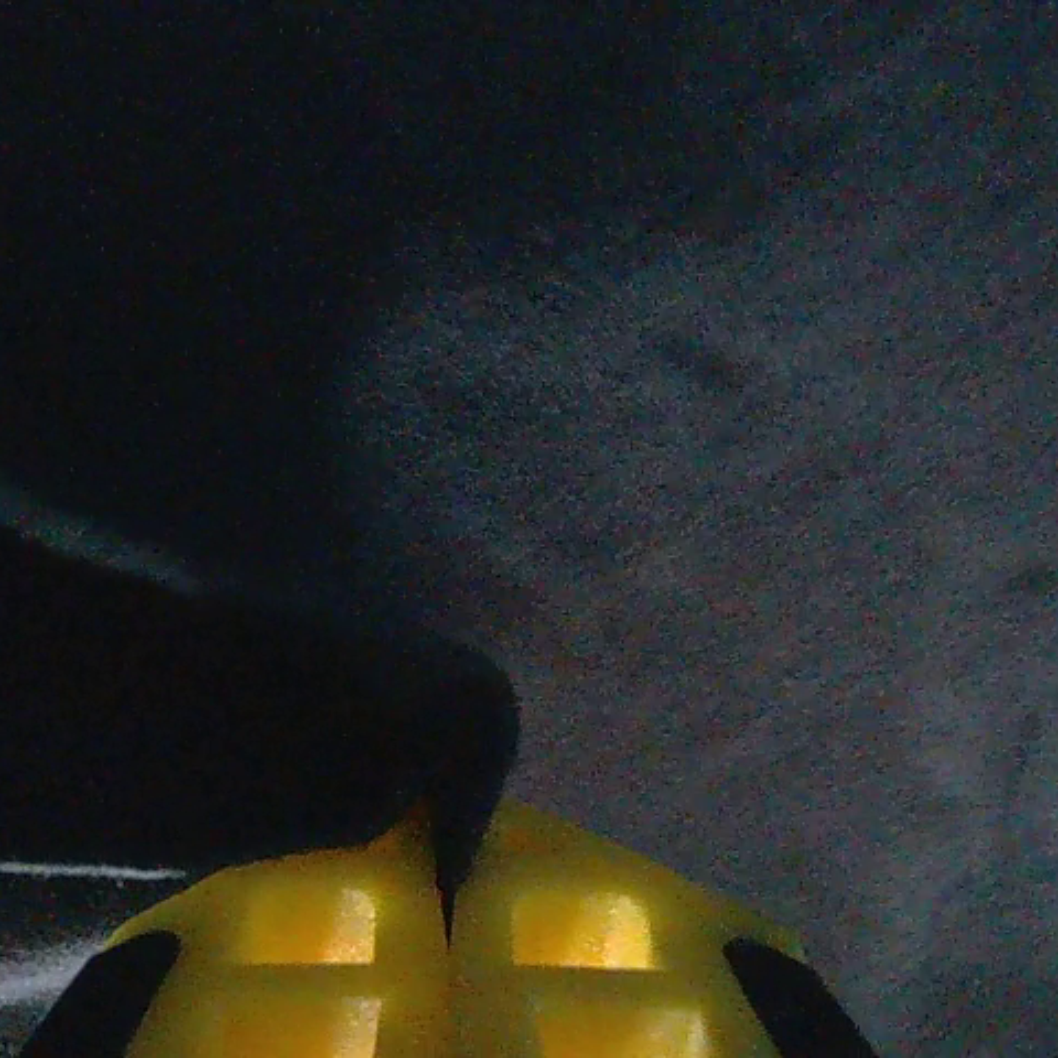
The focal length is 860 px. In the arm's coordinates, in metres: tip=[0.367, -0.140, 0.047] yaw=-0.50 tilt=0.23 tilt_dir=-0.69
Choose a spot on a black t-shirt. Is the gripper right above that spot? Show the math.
Black t-shirt: pixel (285, 728)
Spot straight below the gripper: (400, 665)
Error right in the image ≈ -0.017 m
Error up in the image ≈ -0.008 m
Image right, in the arm's axes = (cos(yaw), sin(yaw)) = (cos(-0.50), sin(-0.50)) = (0.878, -0.479)
Image up, in the arm's axes = (-sin(yaw), cos(yaw)) = (0.479, 0.878)
Move = error right × image right + error up × image up = -0.017 × (0.878, -0.479) + (-0.008) × (0.479, 0.878) = (-0.019, 0.001) m
New position = tip + move = (0.367, -0.140) + (-0.019, 0.001) = (0.348, -0.139) m
Distance to move = √((-0.019)² + 0.001²) = 0.019 m
Lined up (within 0.02 m)? 0.019 < 0.02, so yes
